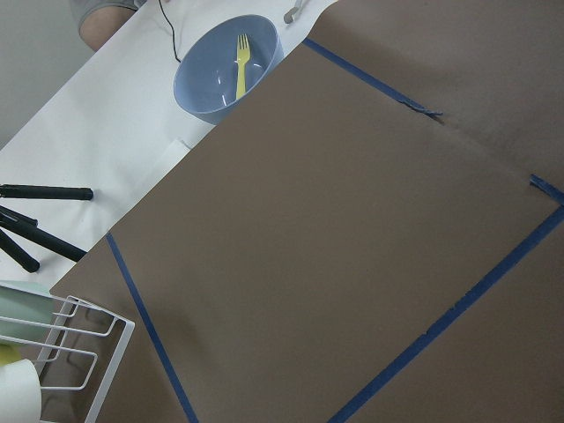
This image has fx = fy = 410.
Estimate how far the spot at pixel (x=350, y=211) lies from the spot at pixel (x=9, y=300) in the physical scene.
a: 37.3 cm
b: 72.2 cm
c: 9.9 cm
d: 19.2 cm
a
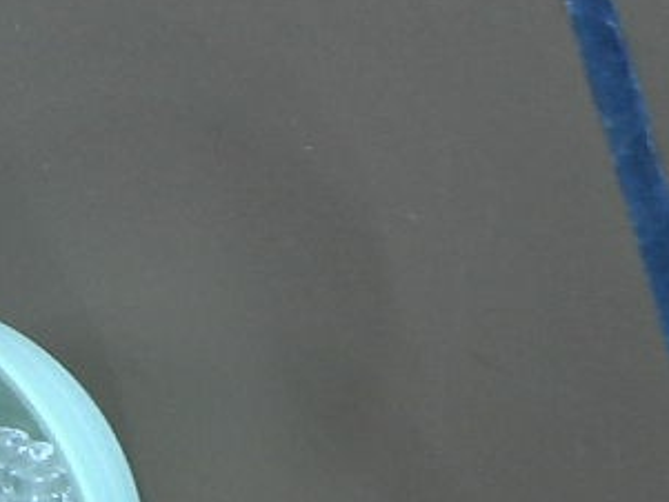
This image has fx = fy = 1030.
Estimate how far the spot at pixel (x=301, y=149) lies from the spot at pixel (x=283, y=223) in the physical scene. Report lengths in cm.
1.9 cm
